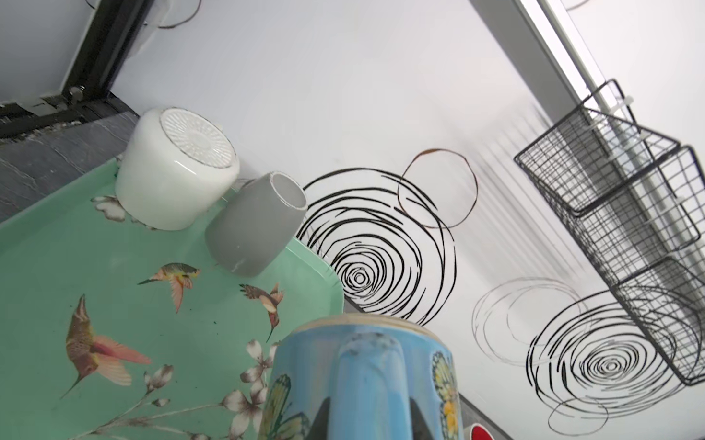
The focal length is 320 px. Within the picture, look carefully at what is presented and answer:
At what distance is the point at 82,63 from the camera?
0.393 meters

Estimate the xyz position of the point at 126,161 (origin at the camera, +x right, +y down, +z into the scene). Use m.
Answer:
(-0.202, -0.050, 0.304)

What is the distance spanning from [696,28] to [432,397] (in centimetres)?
51.7

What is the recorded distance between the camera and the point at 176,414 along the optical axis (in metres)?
0.248

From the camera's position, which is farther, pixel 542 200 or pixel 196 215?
pixel 542 200

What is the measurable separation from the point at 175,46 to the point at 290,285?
319mm

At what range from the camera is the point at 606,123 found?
36.3 centimetres

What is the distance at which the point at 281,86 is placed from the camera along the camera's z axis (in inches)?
17.18

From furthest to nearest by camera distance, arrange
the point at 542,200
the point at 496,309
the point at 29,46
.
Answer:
the point at 496,309, the point at 542,200, the point at 29,46

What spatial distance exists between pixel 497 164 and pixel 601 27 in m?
0.181

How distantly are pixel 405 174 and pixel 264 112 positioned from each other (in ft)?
0.696

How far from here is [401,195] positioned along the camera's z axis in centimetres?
48.4

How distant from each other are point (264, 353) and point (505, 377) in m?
0.511

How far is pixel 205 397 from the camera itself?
0.270 m

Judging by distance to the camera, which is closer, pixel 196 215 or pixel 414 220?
pixel 196 215

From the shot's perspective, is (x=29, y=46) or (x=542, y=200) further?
(x=542, y=200)

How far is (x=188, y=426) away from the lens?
0.815 feet

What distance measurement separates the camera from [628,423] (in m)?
0.636

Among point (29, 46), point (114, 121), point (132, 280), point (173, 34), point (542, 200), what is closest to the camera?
point (132, 280)

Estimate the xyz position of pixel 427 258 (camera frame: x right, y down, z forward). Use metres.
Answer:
(0.126, 0.060, 0.525)

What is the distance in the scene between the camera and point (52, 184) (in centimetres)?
29.4

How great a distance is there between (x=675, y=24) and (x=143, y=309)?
61.2cm

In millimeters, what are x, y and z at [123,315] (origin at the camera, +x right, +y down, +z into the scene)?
(-181, 71, 265)
